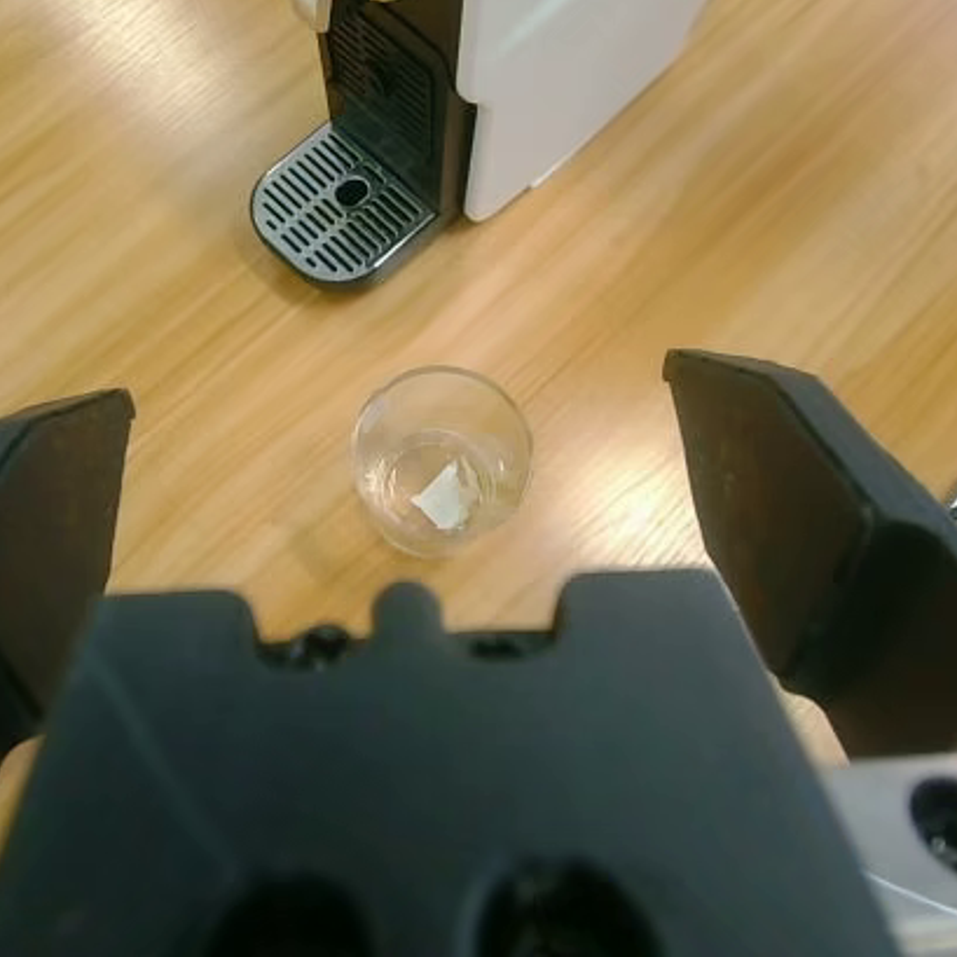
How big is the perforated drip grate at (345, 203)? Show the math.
Actual size ≈ 7.4 cm
Endpoints: (291, 263), (381, 165)
Apparent size = √((381 − 291)² + (263 − 165)²) = 133 px
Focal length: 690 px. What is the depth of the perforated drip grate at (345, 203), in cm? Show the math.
Depth = focal length × actual size ÷ apparent size = 690 × 7.4 ÷ 133 = 38.4 cm
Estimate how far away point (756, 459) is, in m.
0.10
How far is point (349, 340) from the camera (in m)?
0.37
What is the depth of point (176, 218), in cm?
39.5
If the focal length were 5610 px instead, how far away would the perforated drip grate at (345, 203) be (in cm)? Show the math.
Depth = focal length × actual size ÷ apparent size = 5610 × 7.4 ÷ 133 = 312.1 cm
